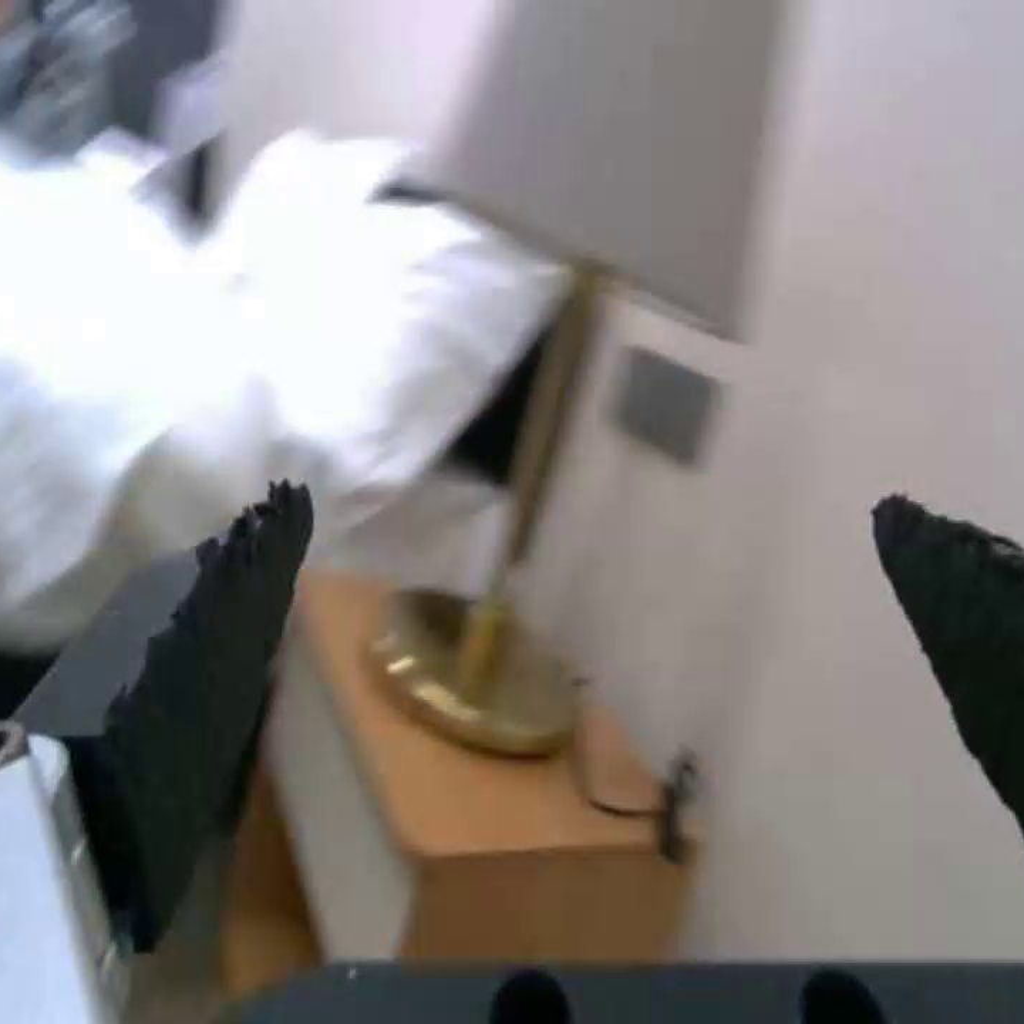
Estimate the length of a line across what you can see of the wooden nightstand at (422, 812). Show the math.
Physical span ≈ 46.0 cm
Endpoints: (270, 779), (687, 872)
Span in the image = √((687 - 270)² + (872 - 779)²) = 427 px
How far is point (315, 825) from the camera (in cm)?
67.3
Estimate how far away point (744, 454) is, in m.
0.83
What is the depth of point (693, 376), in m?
0.91
